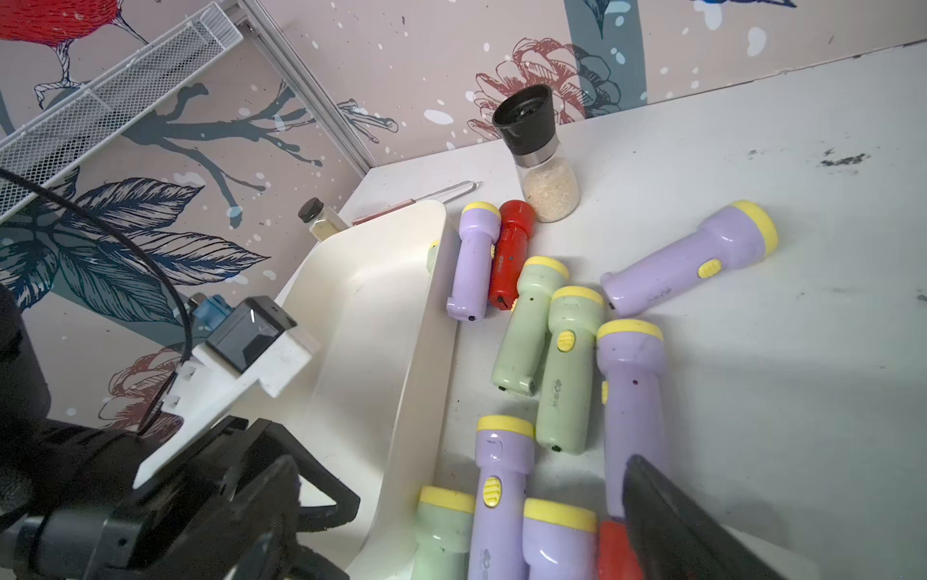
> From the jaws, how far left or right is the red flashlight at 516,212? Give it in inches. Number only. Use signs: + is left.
-2.4
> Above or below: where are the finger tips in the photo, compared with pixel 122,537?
above
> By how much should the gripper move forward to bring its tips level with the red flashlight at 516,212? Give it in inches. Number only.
12.3
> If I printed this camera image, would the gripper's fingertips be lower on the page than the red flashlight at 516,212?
yes
